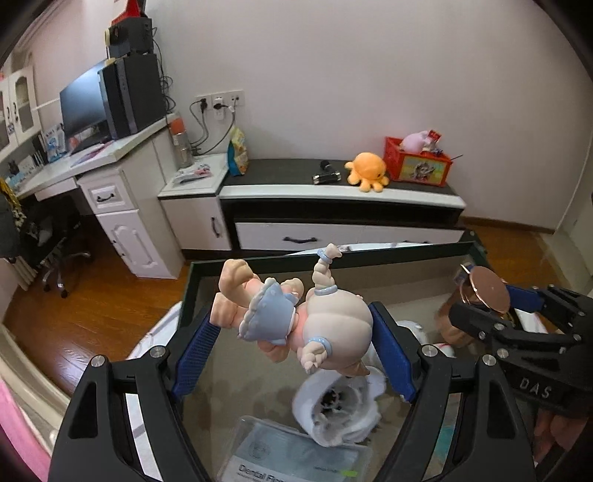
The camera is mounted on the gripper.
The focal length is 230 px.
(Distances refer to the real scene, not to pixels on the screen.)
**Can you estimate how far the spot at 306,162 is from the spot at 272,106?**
344 mm

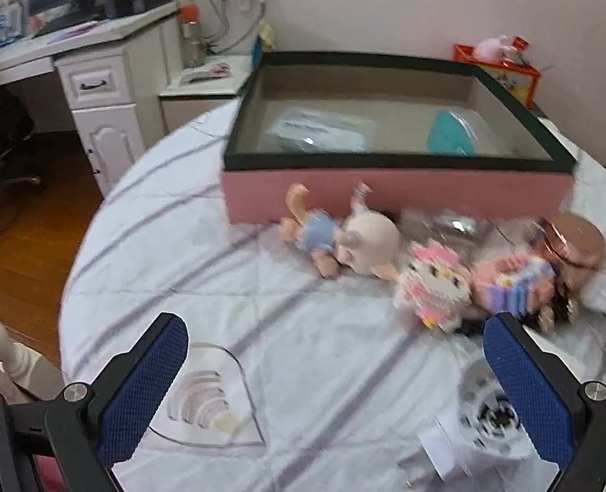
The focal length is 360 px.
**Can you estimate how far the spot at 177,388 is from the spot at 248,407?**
40 mm

